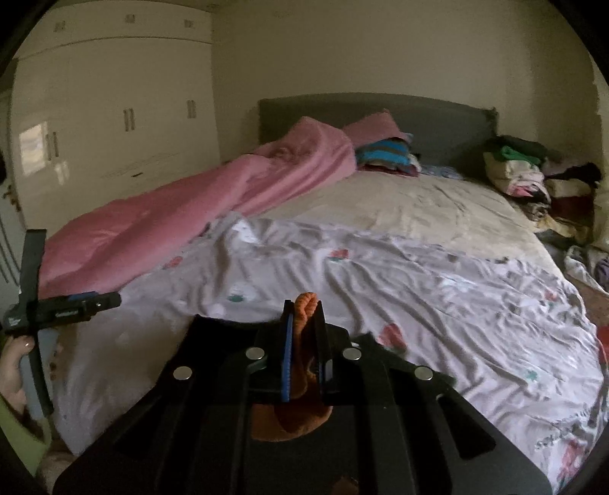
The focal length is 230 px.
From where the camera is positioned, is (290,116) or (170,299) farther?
(290,116)

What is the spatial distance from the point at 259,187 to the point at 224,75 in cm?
219.0

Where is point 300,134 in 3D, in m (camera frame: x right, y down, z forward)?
(-0.014, -0.674, 1.251)

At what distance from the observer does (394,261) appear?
1.706 ft

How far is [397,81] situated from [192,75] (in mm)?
2100

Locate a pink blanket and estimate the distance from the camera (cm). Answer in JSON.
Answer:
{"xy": [183, 221], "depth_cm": 62.1}

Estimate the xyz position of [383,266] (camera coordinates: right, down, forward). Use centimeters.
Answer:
(18.2, 3.7, 50.7)

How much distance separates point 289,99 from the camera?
183.0 centimetres

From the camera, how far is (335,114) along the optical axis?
5.557 ft

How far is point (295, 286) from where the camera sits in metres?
0.463

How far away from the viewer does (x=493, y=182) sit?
1175mm

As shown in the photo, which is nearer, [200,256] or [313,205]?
[200,256]

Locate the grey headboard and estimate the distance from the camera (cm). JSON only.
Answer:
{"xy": [437, 130], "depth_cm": 140.1}

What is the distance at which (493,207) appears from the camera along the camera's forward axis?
2.843 feet

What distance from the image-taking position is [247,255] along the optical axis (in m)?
0.546

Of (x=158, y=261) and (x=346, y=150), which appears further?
(x=346, y=150)

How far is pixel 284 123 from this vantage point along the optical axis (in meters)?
1.876

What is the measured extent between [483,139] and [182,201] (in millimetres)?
2008

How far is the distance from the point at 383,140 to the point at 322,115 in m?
0.660
